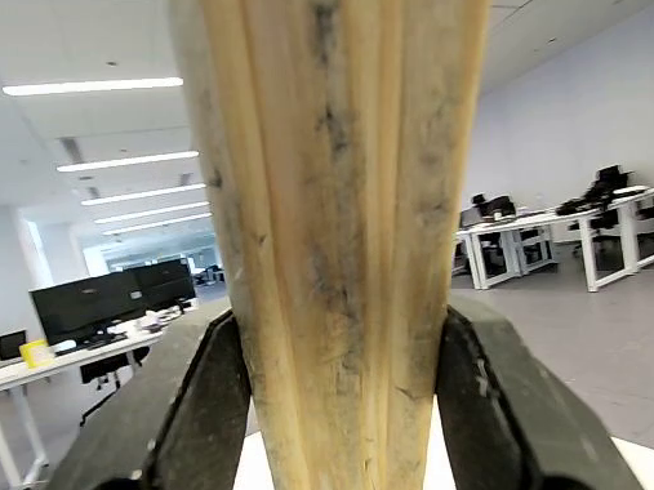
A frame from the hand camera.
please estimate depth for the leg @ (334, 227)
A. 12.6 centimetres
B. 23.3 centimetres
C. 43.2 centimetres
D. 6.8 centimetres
D.

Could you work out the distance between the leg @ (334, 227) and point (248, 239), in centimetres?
1.5 centimetres

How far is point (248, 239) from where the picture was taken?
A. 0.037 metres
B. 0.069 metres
B.

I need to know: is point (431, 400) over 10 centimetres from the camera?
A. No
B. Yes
A.

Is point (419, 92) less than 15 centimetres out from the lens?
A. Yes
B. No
A.

